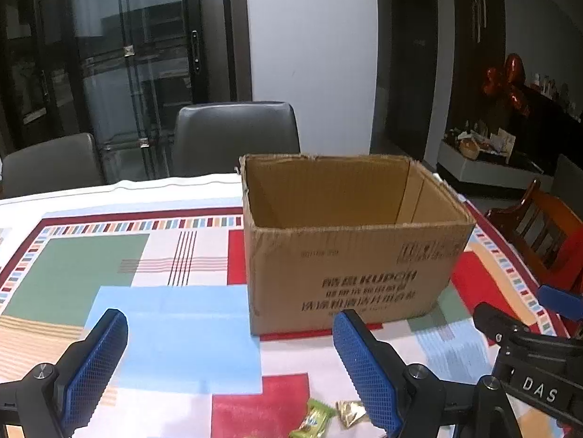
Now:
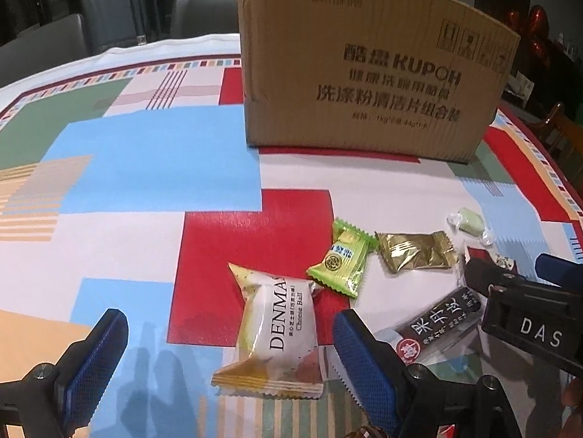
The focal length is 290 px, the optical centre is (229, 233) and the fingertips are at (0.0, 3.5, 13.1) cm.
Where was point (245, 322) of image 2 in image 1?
out of view
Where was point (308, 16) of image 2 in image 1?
[297, 267]
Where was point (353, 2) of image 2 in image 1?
[331, 252]
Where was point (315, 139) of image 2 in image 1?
[301, 327]
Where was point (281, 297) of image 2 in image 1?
out of view
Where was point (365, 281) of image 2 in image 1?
[326, 435]
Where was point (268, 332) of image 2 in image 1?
out of view
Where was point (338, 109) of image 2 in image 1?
[317, 312]
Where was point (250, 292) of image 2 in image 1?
out of view
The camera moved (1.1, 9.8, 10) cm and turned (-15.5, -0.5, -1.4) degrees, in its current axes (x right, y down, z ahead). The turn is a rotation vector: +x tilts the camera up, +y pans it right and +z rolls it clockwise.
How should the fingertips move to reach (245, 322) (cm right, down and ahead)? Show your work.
Same point in image 1: out of view, so can't triangulate
Depth ≈ 11.8 cm
Right of the camera = (x − centre x) × depth / focal length = (245 − 229) × 11.8 / 290 = 0.7 cm
Down from the camera = (y − centre y) × depth / focal length = (322 − 233) × 11.8 / 290 = 3.6 cm
From the fingertips = (right, down, depth) − fingertips = (0.7, 3.6, 11.8) − (0.0, 3.5, 13.1) = (0.7, 0.1, -1.3) cm
If I closed now, would that point be between the fingertips? yes
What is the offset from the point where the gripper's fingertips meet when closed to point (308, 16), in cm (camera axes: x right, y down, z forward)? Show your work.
Same point in image 1: (297, 267)
Lens distortion: too large to triangulate
Depth ≈ 13.6 cm
Right of the camera ≈ 4.8 cm
Down from the camera ≈ -13.3 cm
From the fingertips = (right, down, depth) − fingertips = (4.8, -13.3, 13.6) − (0.0, 3.5, 13.1) = (4.8, -16.8, 0.5) cm
If I closed now, would that point be between the fingertips? no
